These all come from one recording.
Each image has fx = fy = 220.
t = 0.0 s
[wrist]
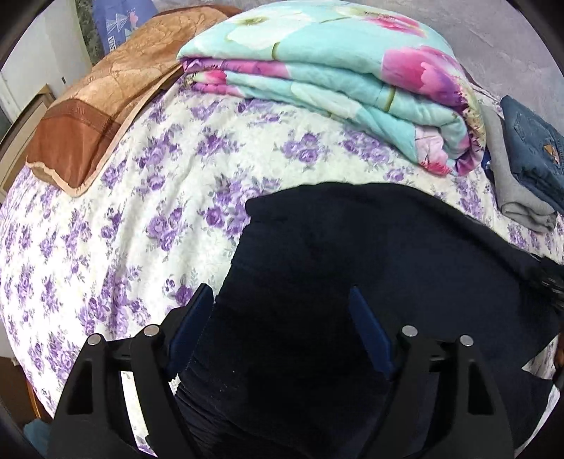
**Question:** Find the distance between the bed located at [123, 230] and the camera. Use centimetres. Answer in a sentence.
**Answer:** The range from the camera to the bed located at [123, 230] is 16.2 cm.

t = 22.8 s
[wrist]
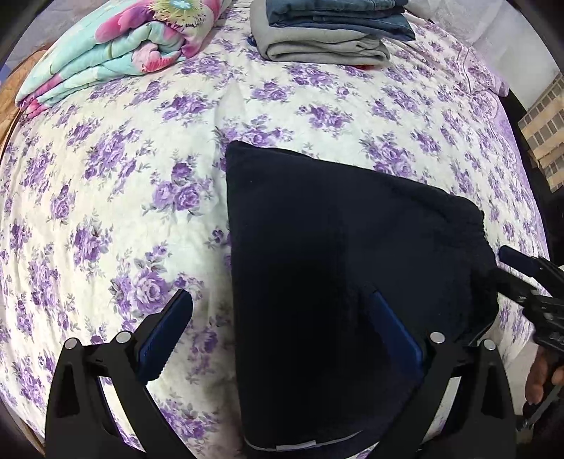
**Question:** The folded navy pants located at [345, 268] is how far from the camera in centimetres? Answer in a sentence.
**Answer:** The folded navy pants located at [345, 268] is at a depth of 12.9 cm.

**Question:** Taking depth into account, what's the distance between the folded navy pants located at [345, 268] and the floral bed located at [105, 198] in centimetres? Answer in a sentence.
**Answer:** The distance from the folded navy pants located at [345, 268] to the floral bed located at [105, 198] is 20.6 cm.

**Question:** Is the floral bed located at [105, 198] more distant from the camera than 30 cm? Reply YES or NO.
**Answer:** NO

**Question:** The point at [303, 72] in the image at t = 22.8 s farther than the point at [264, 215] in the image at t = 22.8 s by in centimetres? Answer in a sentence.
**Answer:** The range offset of the point at [303, 72] in the image at t = 22.8 s beyond the point at [264, 215] in the image at t = 22.8 s is 11.1 cm.

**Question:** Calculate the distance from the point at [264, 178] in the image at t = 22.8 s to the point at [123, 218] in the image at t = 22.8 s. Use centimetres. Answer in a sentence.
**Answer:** The 3D distance between the point at [264, 178] in the image at t = 22.8 s and the point at [123, 218] in the image at t = 22.8 s comes to 12.1 cm.

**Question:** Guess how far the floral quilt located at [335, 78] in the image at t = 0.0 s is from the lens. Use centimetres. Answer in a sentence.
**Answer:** Seen from the camera, the floral quilt located at [335, 78] in the image at t = 0.0 s lies at a depth of 19.0 cm.

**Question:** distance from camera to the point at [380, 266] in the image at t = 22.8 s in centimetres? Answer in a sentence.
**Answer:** The point at [380, 266] in the image at t = 22.8 s has a depth from the camera of 13.3 cm.

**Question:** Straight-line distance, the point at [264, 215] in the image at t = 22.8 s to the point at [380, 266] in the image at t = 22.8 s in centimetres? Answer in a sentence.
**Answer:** In the real scene, the point at [264, 215] in the image at t = 22.8 s and the point at [380, 266] in the image at t = 22.8 s are separated by 8.3 cm, point to point.

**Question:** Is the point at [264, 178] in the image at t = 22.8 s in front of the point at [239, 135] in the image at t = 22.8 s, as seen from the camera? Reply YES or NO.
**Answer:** YES

